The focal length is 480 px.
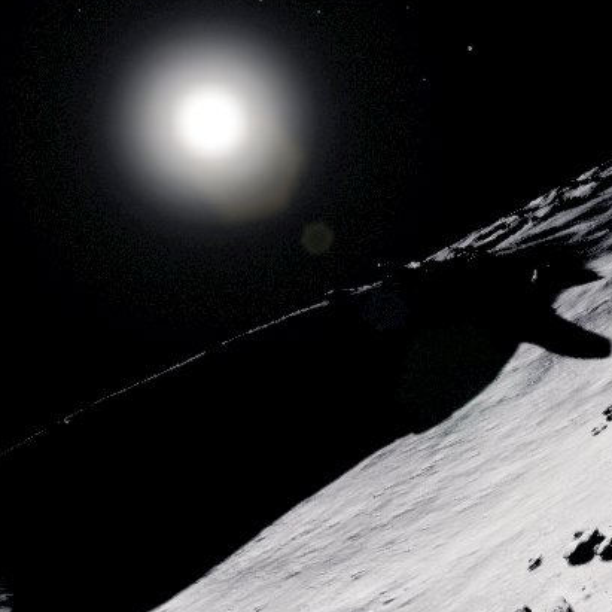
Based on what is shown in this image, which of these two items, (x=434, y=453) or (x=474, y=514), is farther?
(x=434, y=453)

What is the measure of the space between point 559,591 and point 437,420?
121ft

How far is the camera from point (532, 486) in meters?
21.5

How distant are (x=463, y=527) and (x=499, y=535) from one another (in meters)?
3.80

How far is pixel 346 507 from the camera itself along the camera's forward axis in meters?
36.4

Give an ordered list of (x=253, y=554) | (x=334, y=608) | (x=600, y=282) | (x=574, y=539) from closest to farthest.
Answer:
(x=574, y=539), (x=334, y=608), (x=253, y=554), (x=600, y=282)

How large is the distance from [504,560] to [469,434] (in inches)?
908

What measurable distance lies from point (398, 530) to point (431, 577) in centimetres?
757

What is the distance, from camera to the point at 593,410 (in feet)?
87.2

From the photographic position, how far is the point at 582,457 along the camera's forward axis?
2014 centimetres

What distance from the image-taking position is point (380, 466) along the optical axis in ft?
137

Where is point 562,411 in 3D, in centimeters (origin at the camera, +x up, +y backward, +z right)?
(-682, -3022, 1678)

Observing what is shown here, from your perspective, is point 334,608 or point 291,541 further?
point 291,541

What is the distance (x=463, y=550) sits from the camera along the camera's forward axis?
19.3 metres

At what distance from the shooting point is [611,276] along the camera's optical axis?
2168 inches

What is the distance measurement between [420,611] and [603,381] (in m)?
21.9

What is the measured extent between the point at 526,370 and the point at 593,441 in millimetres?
25221

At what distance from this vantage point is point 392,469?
39.1m

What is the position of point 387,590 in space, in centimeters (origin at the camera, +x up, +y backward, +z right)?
(-1154, -2021, 348)

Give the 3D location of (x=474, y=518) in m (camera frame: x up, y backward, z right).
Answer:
(-9.76, -22.20, 7.89)

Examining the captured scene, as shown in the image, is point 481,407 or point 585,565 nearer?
point 585,565

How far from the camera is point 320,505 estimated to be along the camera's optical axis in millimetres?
40793

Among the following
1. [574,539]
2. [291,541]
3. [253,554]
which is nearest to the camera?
[574,539]
